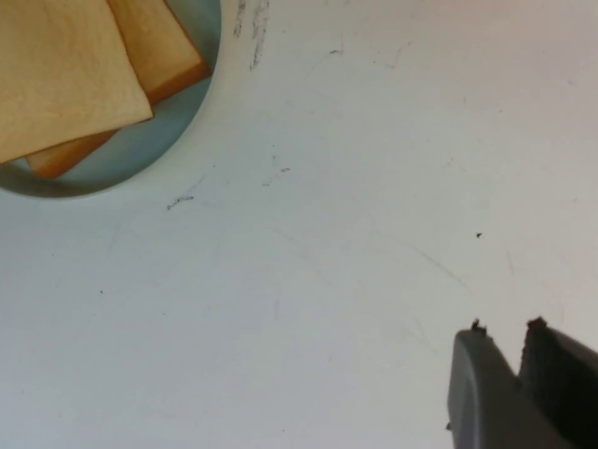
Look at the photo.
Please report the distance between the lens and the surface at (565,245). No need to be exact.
29 cm
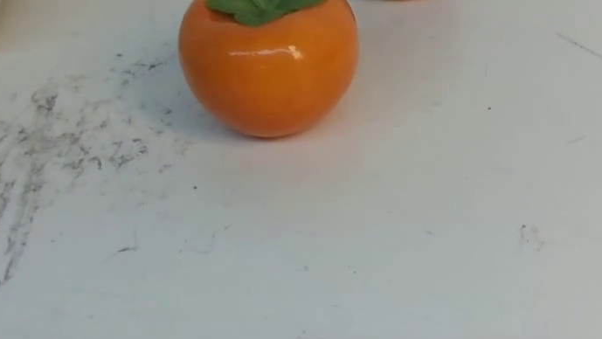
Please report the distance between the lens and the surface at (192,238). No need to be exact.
33 cm
